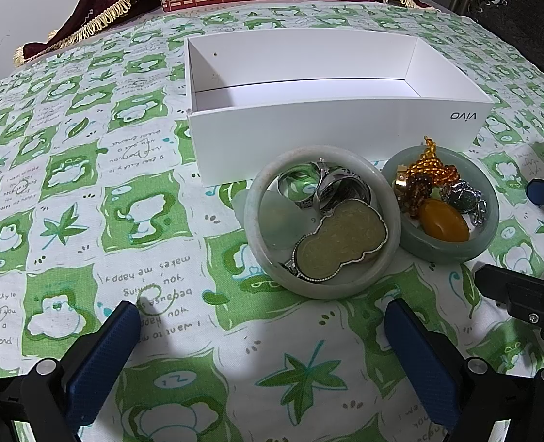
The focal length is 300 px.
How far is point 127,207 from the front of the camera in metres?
0.136

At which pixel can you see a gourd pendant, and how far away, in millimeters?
(340,242), 125 millimeters

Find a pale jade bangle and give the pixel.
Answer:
(262, 251)

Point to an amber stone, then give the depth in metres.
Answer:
(444,222), 0.129 metres

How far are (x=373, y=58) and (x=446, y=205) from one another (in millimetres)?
140

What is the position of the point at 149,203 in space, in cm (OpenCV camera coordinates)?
(-6.0, -0.9, 13.8)

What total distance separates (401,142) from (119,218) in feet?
0.519

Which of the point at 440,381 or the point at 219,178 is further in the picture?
the point at 219,178

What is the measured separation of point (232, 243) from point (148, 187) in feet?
0.186

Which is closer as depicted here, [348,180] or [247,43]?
[348,180]

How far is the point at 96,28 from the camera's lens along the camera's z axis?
36.1 cm

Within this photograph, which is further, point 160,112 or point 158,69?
point 158,69

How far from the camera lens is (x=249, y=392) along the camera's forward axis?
93 millimetres

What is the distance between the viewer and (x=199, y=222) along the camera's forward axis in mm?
134

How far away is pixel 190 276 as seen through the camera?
0.119 meters

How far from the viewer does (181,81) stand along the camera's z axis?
0.685ft

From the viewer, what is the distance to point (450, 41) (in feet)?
1.070

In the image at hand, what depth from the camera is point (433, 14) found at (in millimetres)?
415

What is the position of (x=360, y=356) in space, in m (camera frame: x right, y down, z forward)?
(0.034, 0.051, 0.102)

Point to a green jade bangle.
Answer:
(483, 237)

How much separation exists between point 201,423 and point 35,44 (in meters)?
0.605

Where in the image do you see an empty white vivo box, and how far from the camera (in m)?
(340, 123), 0.136 m
